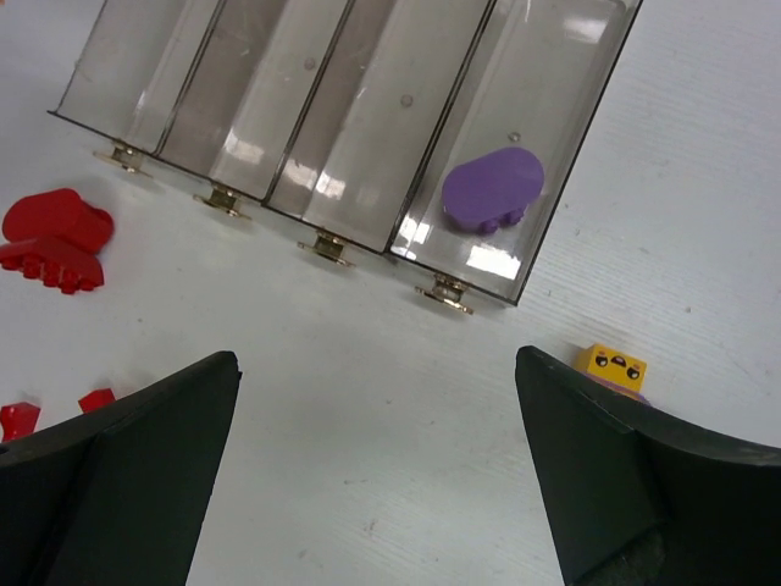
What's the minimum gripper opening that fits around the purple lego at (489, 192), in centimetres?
Approx. 4.4 centimetres.

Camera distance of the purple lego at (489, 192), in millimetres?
Approx. 295 millimetres.

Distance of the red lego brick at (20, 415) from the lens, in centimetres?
Approx. 35.7 centimetres.

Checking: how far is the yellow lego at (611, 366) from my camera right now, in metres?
Approx. 0.281 metres.

